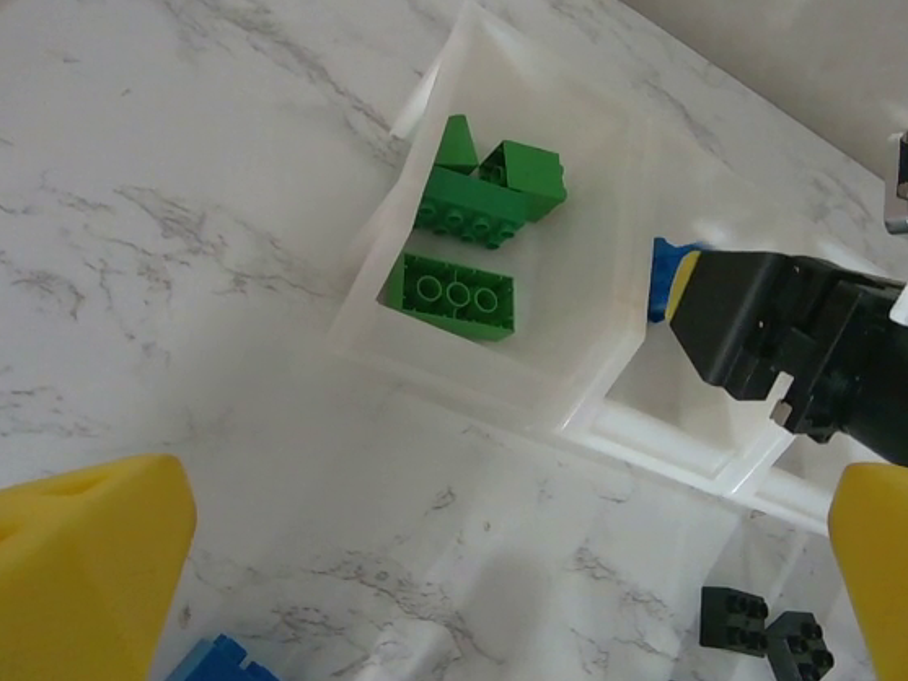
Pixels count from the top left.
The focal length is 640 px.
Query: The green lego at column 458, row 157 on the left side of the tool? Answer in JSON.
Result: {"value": true}
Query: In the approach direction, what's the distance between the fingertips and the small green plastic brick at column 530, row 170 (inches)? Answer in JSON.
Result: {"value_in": 11.1}
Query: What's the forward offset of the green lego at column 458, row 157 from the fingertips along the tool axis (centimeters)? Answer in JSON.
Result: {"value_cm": 26.2}
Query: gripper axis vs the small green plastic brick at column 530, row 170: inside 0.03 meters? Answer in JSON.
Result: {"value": false}
